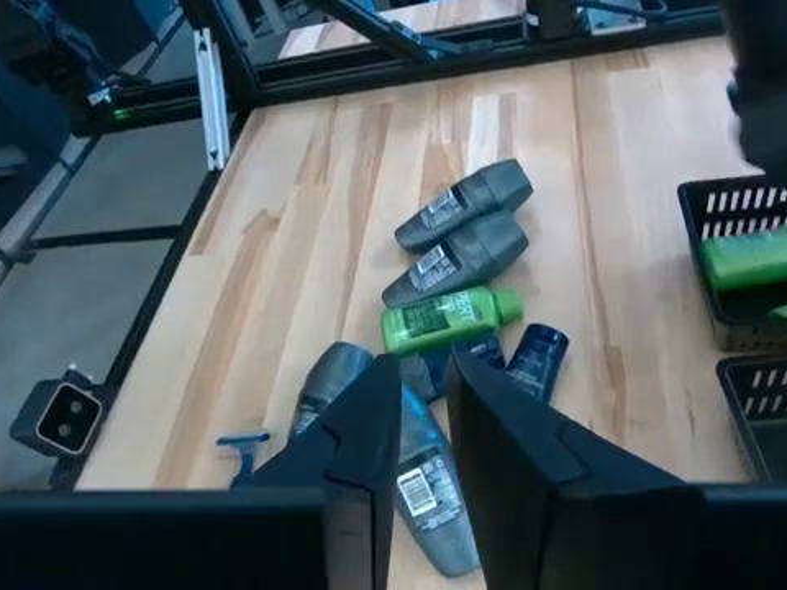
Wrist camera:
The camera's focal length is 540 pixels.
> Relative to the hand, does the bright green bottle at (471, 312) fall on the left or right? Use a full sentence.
Relative to my fingers, the bright green bottle at (471, 312) is on my right.
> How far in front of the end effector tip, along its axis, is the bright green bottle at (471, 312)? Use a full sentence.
In the gripper's forward direction, the gap from the tips to the bright green bottle at (471, 312) measures 0.240 meters.
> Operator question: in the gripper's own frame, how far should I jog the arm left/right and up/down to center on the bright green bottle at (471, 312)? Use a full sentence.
To center the bright green bottle at (471, 312) on the tool axis, the gripper moves 0.049 meters right and 0.084 meters down.
